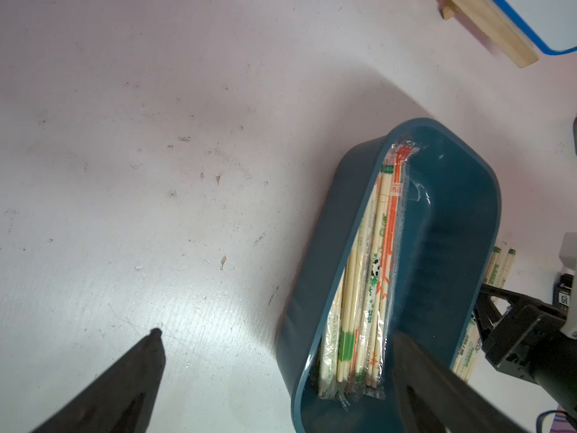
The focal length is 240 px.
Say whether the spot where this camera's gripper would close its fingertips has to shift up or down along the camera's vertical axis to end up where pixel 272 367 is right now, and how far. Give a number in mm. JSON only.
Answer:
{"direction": "down", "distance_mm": 83}

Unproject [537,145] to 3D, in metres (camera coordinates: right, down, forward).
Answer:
(0.362, -0.097, 0.374)

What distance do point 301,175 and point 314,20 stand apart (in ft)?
0.388

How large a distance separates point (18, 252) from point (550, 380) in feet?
1.369

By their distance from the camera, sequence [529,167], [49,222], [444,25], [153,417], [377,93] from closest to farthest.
[49,222] < [153,417] < [377,93] < [444,25] < [529,167]

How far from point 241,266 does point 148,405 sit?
120mm

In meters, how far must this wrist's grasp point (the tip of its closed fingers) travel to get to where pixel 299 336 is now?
0.094

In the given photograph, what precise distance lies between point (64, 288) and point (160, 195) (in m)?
0.082

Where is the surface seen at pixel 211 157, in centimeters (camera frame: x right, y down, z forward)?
(-5.8, -4.1, 17.8)

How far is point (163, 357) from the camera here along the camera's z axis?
3.78 inches

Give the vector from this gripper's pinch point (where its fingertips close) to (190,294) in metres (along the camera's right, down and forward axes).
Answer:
(-0.072, 0.008, 0.090)

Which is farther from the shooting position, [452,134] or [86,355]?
[452,134]

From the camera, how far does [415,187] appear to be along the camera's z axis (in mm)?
273

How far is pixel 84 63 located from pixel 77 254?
113mm

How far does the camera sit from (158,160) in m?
0.163

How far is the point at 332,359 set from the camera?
23.1cm

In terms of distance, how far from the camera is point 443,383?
0.235 feet

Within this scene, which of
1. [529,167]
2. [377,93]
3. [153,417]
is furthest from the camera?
[529,167]

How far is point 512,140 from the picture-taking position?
344mm

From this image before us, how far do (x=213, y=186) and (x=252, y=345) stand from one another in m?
0.136

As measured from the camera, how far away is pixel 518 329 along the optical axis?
239mm

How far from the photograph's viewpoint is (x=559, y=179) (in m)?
0.416

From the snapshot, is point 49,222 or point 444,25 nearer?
point 49,222

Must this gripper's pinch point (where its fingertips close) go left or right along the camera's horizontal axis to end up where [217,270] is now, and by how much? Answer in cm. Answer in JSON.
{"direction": "left", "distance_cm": 5.2}

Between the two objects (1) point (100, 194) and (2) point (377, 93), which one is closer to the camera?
(1) point (100, 194)

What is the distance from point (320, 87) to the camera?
209 mm

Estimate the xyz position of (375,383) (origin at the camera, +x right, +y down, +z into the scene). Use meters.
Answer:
(0.087, 0.159, 0.254)
